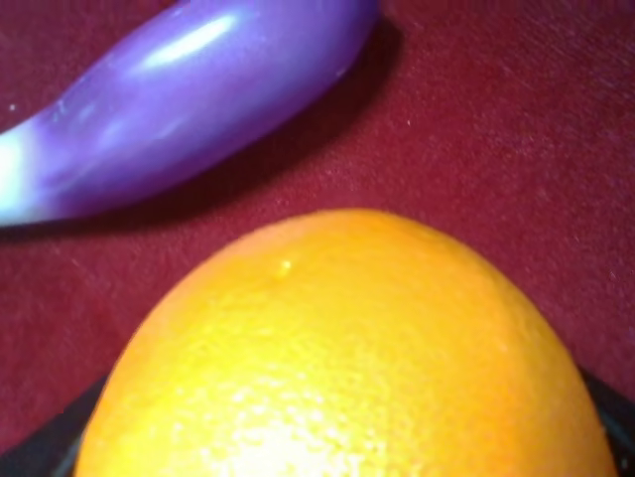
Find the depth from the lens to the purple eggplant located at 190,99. Depth: 184 mm.
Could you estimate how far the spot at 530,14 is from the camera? Roughly 213 mm from the viewpoint.
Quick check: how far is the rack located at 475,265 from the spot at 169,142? I can't find the rack in this picture.
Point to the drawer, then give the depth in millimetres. I don't see the drawer anywhere in the frame.
